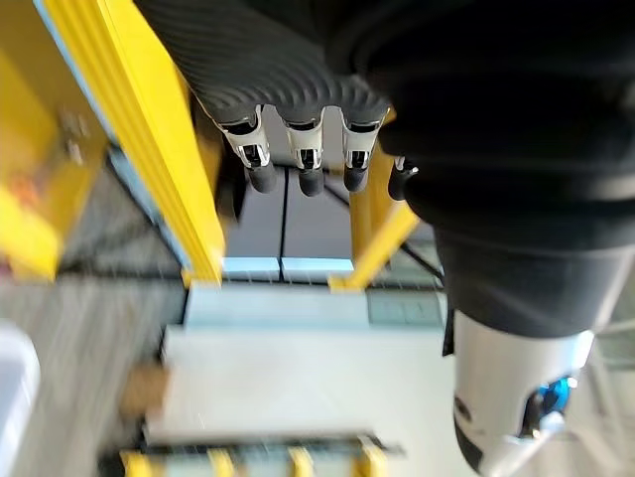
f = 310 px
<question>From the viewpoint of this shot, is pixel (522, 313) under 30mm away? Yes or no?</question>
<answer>no</answer>
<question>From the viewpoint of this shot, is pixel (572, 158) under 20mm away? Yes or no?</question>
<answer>no</answer>
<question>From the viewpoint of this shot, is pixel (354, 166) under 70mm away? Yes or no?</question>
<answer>no</answer>
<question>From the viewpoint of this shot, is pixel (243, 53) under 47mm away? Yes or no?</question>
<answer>no</answer>
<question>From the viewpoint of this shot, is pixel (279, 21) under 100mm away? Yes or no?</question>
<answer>yes</answer>
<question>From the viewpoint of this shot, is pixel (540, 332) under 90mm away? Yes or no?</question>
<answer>yes</answer>
